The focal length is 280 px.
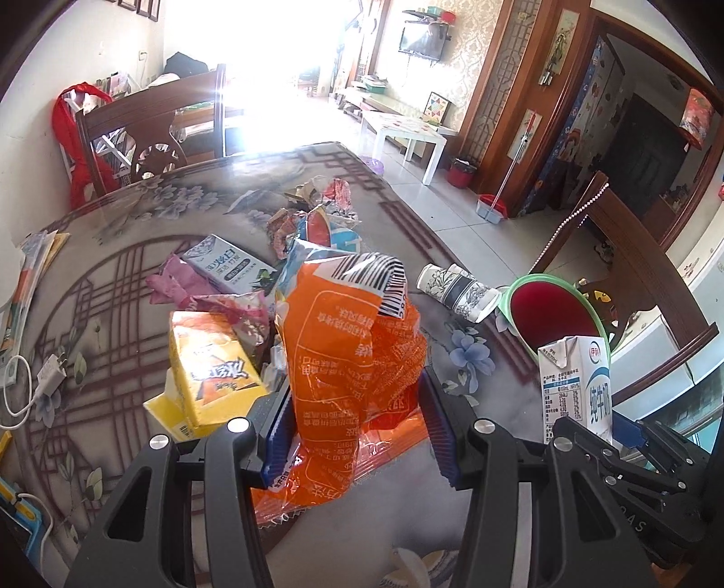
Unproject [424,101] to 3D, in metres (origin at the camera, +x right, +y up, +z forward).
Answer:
(0.675, 2.197, 2.363)

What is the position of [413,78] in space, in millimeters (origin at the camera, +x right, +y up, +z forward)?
(580, 2567, 2340)

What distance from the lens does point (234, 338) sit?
21.1cm

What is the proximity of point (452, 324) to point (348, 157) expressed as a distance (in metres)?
0.433

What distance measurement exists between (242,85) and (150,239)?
5302 millimetres

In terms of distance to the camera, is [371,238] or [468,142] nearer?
[371,238]

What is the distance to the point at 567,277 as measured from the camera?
5.810 ft

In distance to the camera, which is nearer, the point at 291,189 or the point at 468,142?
the point at 291,189

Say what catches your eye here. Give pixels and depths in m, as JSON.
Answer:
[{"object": "orange plastic wrapper", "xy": [349, 353], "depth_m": 0.083}, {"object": "toothpaste box", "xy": [226, 265], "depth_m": 0.266}, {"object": "yellow box", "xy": [213, 367], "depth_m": 0.167}]

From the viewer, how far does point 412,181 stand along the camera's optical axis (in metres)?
2.110

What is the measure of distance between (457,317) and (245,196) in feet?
1.210

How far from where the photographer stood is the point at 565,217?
247.4 cm

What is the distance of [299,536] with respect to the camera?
16.2 cm

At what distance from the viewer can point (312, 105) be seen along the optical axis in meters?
3.244

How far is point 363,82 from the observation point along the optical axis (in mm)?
2801

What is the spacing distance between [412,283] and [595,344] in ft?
0.766

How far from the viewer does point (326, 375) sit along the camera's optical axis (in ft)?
0.272

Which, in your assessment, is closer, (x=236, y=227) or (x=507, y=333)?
(x=507, y=333)
